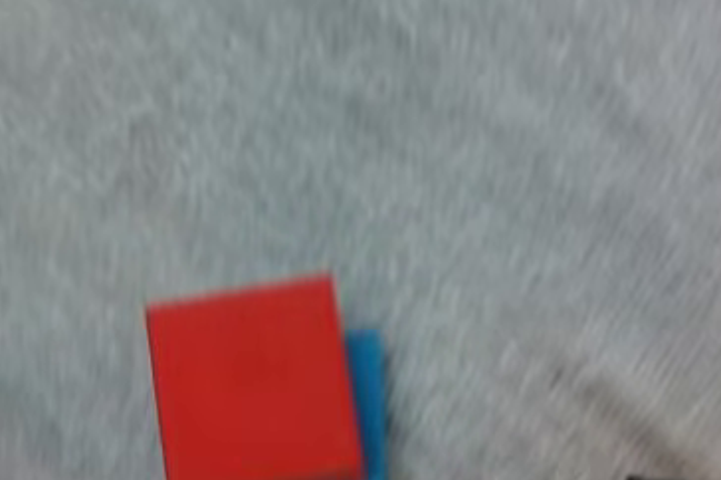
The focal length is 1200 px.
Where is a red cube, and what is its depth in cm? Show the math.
Pixel: (252, 387)
Endpoints: (156, 411), (351, 377)
Size in pixels = √((351 − 156)² + (411 − 377)²) = 198 px
Physical size ≈ 4.2 cm
Depth = focal length × physical size ÷ size in pixels = 1200 × 4.2 ÷ 198 = 25.5 cm
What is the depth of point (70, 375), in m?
0.32
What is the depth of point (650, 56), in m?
0.32
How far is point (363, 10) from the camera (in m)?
0.34
